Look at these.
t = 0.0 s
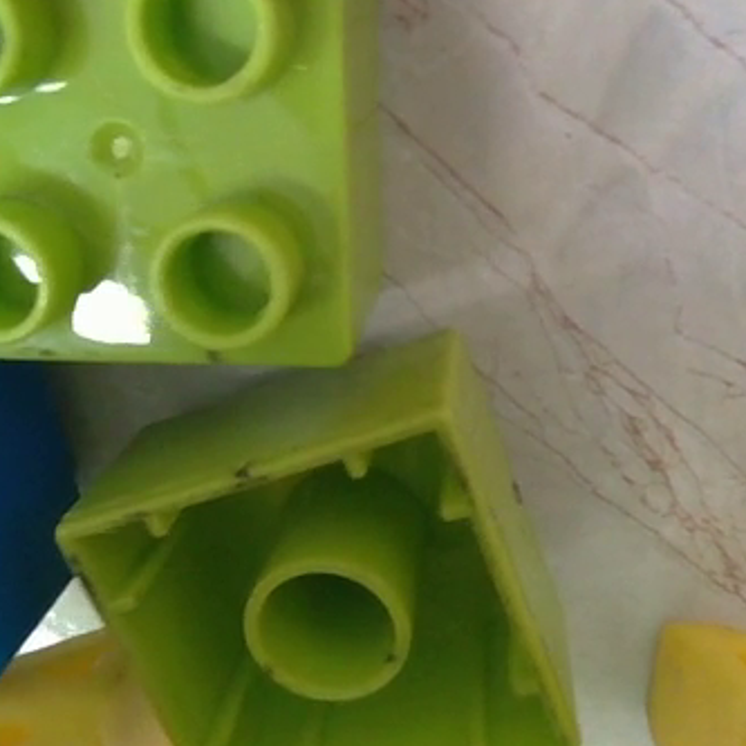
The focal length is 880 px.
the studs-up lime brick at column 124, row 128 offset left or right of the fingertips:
Left by 21 millimetres.
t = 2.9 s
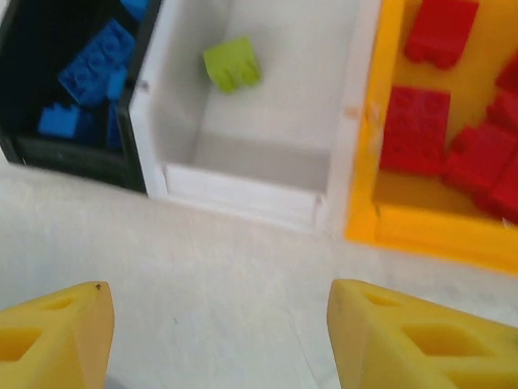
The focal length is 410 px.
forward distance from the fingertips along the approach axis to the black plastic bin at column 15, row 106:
205 millimetres.
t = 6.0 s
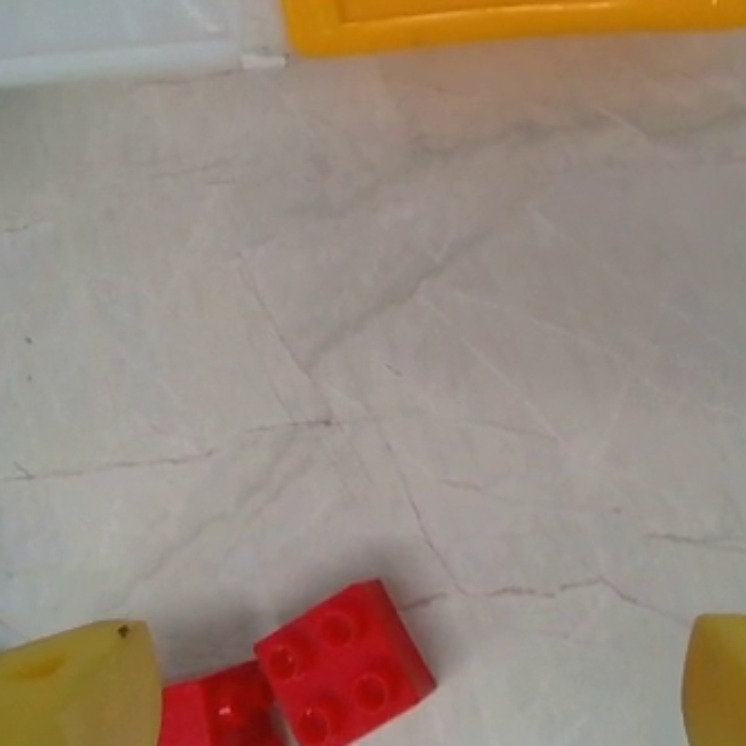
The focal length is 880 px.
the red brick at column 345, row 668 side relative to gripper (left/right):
Left.
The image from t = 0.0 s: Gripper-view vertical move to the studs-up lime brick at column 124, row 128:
Up.
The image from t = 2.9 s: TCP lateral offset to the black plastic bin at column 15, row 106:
Left by 143 millimetres.
